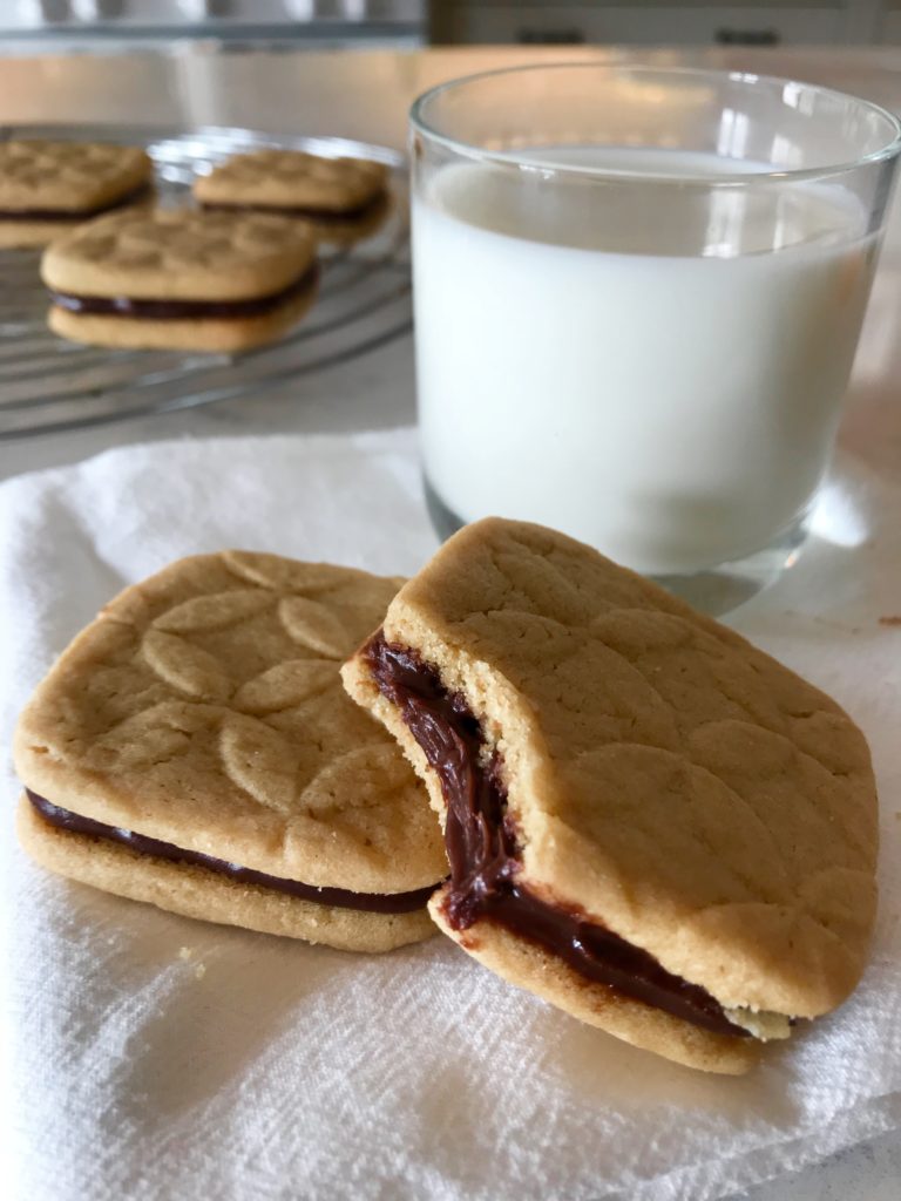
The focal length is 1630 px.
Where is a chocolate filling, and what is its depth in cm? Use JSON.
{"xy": [235, 870], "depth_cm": 22.0}
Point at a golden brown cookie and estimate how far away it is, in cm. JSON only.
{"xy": [627, 798], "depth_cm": 20.2}
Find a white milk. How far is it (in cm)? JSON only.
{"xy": [634, 352], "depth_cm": 24.5}
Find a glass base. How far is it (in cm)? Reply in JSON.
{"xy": [700, 582], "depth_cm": 27.7}
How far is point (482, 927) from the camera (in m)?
0.204
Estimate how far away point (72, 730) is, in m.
0.225
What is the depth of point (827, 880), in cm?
20.8
